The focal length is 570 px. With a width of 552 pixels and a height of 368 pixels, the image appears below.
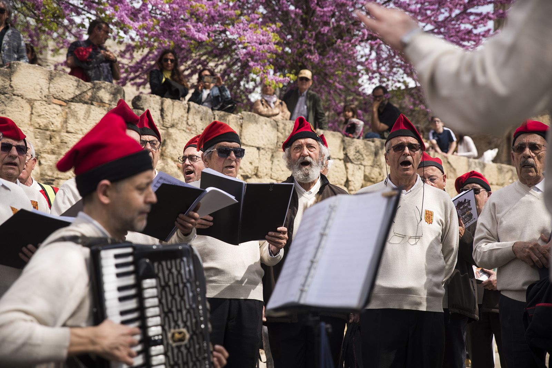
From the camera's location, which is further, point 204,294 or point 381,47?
point 381,47

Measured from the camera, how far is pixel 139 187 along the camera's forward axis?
7.76 feet

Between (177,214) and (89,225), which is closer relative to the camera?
(89,225)

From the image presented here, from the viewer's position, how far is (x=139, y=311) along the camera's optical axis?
7.10 ft

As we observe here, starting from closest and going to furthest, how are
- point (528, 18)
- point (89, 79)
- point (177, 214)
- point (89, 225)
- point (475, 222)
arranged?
point (528, 18) < point (89, 225) < point (177, 214) < point (475, 222) < point (89, 79)

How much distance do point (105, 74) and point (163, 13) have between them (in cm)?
312

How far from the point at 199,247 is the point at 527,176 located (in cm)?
251

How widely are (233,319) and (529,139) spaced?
2.62m

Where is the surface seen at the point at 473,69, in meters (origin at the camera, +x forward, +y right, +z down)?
(1.72, 0.60, -0.35)

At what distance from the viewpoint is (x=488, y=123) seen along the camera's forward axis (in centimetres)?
173

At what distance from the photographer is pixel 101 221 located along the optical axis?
2357 mm

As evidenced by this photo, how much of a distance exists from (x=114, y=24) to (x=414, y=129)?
23.2ft

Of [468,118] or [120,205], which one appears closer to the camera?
[468,118]

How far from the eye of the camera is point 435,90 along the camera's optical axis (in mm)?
1826

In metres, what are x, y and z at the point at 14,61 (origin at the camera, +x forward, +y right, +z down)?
(6.68, -3.09, -1.45)

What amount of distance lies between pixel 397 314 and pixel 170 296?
7.57ft

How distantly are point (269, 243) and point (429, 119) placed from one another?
39.3ft

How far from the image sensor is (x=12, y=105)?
661 cm

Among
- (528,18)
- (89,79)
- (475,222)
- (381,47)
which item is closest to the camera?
(528,18)

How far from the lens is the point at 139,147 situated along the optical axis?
95.0 inches

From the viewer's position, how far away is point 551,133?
5.83 feet

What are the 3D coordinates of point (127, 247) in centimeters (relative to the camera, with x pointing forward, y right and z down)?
(217, -57, 24)

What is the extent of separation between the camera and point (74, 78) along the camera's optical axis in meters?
7.12
